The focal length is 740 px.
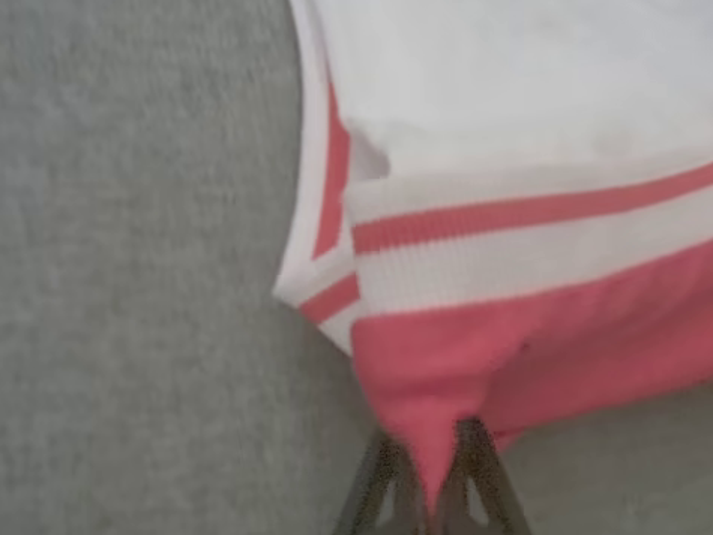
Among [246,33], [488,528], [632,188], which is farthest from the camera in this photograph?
[246,33]

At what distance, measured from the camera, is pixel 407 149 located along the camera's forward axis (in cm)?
11.8

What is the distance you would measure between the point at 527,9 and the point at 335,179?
0.055 meters

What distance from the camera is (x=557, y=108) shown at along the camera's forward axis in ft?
0.434

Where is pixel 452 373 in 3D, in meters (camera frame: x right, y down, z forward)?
(0.012, 0.013, 0.092)

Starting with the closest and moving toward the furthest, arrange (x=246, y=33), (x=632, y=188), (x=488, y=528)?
(x=488, y=528) < (x=632, y=188) < (x=246, y=33)

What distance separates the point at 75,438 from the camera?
0.343ft

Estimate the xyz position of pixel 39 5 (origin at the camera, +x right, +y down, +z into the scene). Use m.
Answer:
(-0.050, -0.041, 0.127)

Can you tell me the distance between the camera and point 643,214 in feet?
0.370

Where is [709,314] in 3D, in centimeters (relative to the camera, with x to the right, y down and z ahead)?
(6.2, 0.8, 12.3)

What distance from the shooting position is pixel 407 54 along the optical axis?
0.136 meters

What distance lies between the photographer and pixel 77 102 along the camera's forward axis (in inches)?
4.81

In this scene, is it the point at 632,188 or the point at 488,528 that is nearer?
the point at 488,528

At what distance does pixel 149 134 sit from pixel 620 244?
0.075 metres

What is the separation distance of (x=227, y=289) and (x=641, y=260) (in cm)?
6.4

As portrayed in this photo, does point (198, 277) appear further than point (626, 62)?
No

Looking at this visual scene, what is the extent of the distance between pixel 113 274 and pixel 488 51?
0.077 meters

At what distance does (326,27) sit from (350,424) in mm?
70

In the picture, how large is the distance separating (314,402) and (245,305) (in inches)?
0.72

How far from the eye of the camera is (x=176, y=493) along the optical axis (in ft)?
0.346

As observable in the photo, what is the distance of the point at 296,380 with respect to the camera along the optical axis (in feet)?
0.376

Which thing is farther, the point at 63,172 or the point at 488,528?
the point at 63,172

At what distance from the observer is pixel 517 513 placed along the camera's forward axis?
0.263ft
